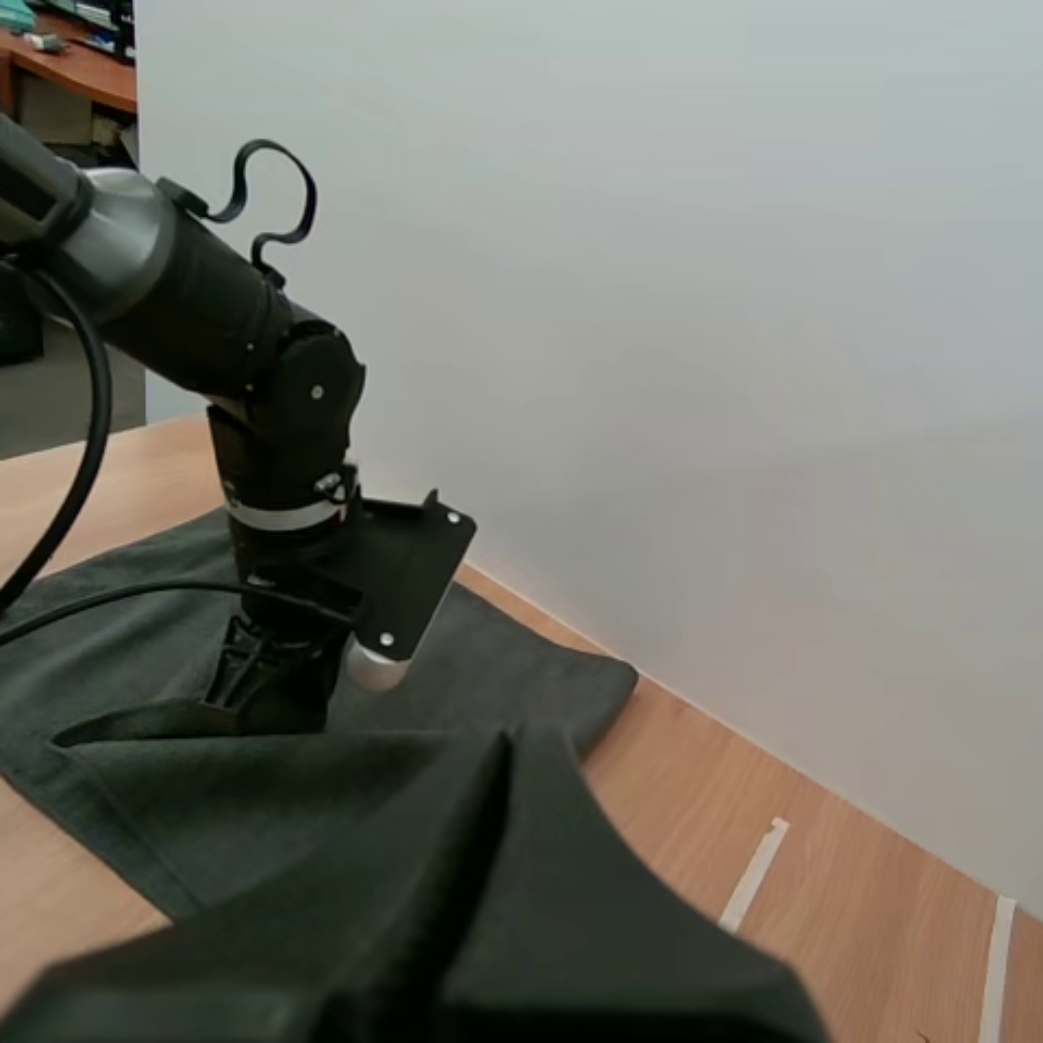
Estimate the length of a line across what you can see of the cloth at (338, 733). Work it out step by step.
Real size ≈ 40.2 cm
Edge pixels: (4, 777), (629, 695)
Apparent size = sqrt((629 - 4)^2 + (777 - 695)^2) = 630 px
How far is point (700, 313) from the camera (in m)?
0.571
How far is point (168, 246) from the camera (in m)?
0.309
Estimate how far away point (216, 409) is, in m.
0.365
